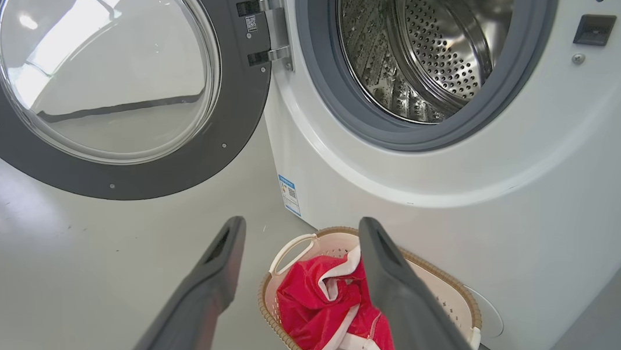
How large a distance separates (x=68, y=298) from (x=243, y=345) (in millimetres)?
531

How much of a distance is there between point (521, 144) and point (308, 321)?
0.400 meters

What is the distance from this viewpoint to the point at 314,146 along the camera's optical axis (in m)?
0.581

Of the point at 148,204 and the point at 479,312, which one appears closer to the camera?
the point at 479,312

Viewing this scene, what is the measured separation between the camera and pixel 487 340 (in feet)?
1.488

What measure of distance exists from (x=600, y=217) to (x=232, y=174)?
1.004 meters

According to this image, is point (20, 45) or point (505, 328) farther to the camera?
point (505, 328)

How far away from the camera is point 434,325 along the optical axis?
0.211ft

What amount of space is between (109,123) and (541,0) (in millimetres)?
555

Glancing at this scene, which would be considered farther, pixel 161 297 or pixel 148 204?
pixel 148 204

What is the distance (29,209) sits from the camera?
41.30 inches

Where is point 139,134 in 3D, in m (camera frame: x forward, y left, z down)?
(0.472, 0.291, -0.069)

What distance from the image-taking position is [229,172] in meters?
1.104

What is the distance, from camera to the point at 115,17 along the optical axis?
0.388m

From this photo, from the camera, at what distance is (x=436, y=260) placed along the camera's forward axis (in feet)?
1.511

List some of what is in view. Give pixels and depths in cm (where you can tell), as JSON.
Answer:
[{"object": "clothes", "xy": [317, 308], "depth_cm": 46.7}, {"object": "basket", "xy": [284, 255]}]

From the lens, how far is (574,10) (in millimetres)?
250

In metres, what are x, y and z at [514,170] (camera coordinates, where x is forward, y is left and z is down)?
(0.330, -0.227, -0.004)
